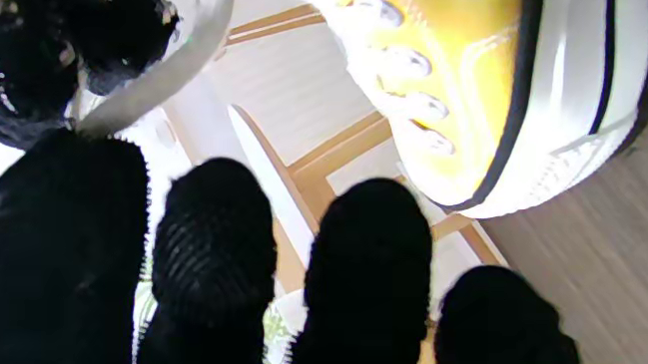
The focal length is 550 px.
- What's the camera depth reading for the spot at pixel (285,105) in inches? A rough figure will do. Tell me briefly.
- The depth of the spot at pixel (285,105) is 19 inches.
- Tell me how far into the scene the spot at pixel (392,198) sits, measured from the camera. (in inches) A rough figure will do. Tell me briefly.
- The camera is separated from the spot at pixel (392,198) by 4 inches.
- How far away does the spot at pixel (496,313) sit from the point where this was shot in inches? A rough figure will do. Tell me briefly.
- The camera is separated from the spot at pixel (496,313) by 4 inches.
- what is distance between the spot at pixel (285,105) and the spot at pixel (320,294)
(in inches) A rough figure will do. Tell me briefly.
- The distance from the spot at pixel (285,105) to the spot at pixel (320,294) is 15 inches.
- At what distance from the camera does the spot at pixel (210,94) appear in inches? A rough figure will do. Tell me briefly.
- From the viewpoint of this photo, the spot at pixel (210,94) is 19 inches away.
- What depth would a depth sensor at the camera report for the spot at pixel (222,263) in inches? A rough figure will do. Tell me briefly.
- The depth of the spot at pixel (222,263) is 4 inches.
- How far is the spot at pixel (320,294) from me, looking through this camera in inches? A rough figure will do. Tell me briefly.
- The spot at pixel (320,294) is at a depth of 4 inches.
